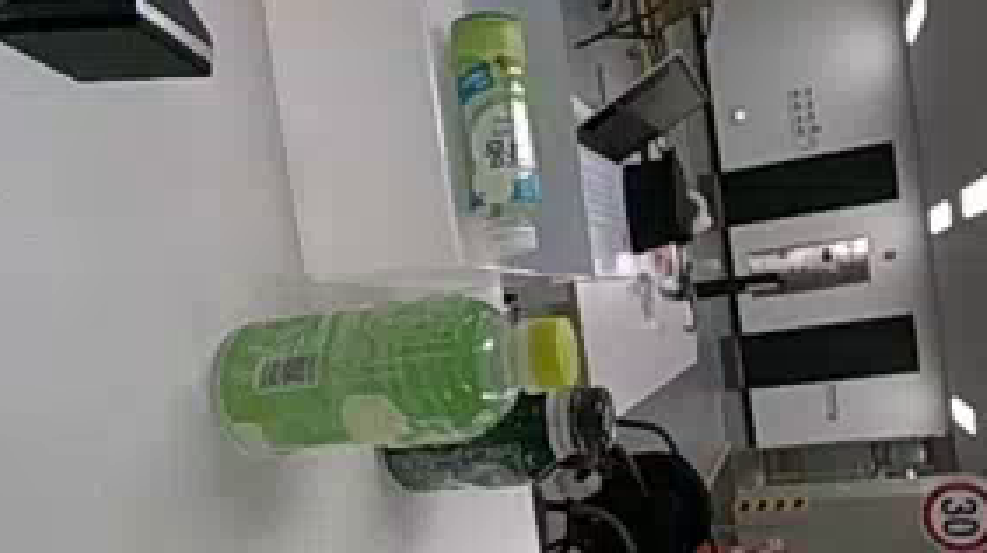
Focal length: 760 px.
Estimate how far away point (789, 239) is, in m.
8.309
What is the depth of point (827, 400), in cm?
863.8
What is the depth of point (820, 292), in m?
8.358
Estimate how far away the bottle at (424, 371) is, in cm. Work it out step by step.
True span: about 15.5 cm
Edge pixels: (214, 393), (580, 356)
Apparent span = sqrt((580 - 214)^2 + (393 - 356)^2) = 368 px
Depth = focal length * true span / apparent span = 760 * 15.5 / 368 = 32.0 cm
